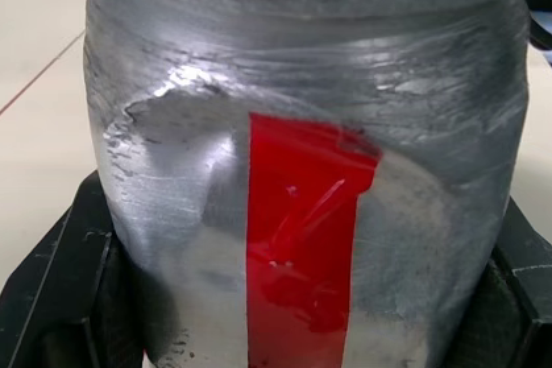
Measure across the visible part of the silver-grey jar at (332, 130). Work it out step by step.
Real span ≈ 5.1 cm
Edge pixels: (91, 130), (521, 130)
Apparent span = 521 - 91 = 430 px
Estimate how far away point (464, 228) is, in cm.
5.8
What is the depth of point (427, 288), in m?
0.060
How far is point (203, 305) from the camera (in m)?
0.062
